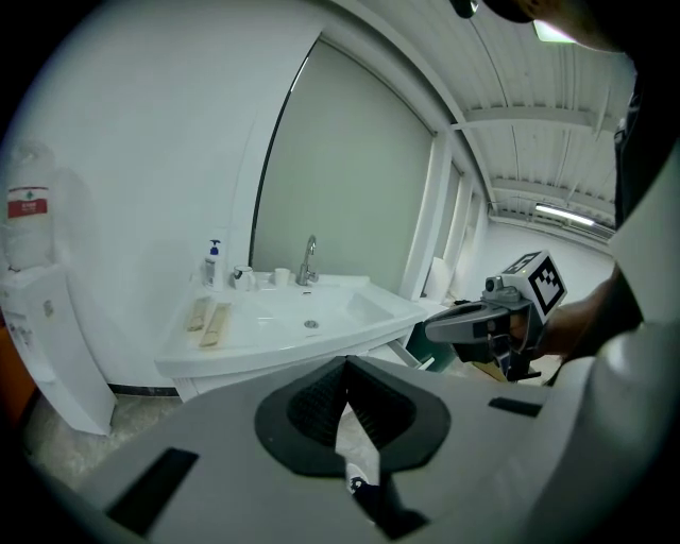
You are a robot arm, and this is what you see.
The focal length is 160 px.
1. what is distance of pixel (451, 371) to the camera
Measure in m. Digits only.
1.353
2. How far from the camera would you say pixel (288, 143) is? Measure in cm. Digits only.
73.4
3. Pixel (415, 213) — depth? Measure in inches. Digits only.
62.4
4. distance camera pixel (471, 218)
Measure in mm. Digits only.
2591
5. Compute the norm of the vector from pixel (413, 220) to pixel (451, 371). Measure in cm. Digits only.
166.7
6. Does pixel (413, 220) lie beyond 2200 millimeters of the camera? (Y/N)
N
